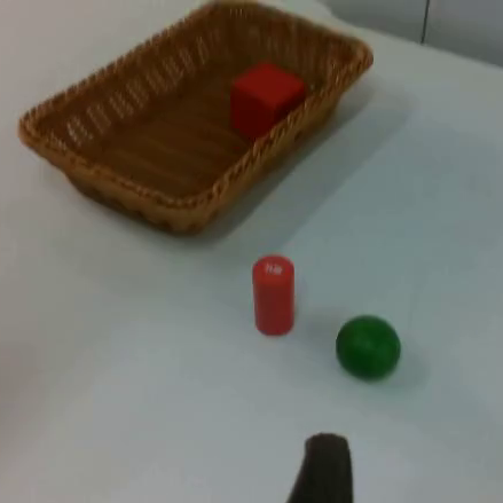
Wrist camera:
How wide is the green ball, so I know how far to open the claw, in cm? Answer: Approximately 4.2 cm.
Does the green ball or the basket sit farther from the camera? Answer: The basket is further away.
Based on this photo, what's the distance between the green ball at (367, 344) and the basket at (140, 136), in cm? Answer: That's roughly 32.4 cm.
